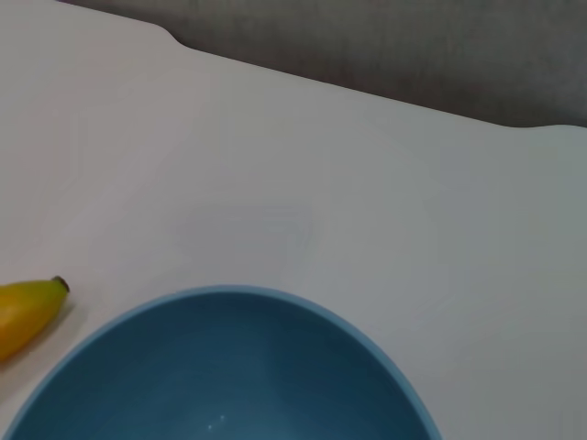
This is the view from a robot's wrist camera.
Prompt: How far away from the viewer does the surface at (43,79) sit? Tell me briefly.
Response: About 50.1 cm from the camera.

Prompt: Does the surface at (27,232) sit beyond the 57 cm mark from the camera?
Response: No.

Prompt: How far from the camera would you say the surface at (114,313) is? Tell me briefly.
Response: Close to 34.5 cm.

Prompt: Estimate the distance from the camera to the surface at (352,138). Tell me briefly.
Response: Maybe 45.8 cm.

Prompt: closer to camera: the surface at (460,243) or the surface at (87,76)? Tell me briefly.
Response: That's the surface at (460,243).

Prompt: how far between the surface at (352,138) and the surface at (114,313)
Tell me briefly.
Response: About 23.2 cm apart.

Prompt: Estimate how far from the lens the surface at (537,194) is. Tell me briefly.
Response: Maybe 41.8 cm.

